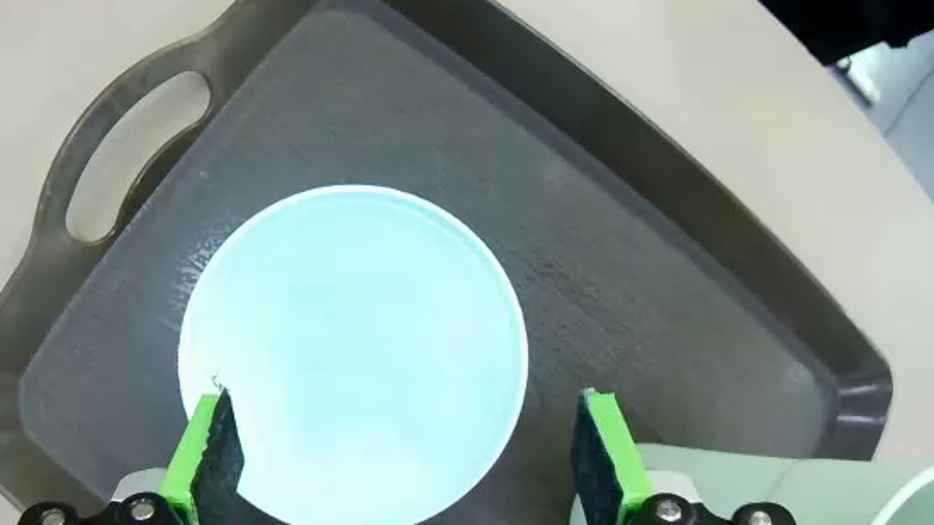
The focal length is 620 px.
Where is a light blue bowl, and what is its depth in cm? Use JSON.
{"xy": [354, 359], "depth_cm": 19.2}
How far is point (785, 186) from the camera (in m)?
0.294
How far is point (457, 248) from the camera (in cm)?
20.1
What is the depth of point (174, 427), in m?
0.231
